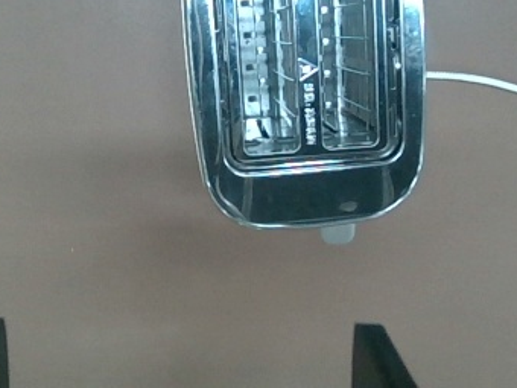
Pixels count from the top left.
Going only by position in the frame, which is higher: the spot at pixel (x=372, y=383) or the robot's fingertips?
the robot's fingertips
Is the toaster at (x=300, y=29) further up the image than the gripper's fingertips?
yes
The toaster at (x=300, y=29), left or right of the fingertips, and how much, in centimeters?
right by 6
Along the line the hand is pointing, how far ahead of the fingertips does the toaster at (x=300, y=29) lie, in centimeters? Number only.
22
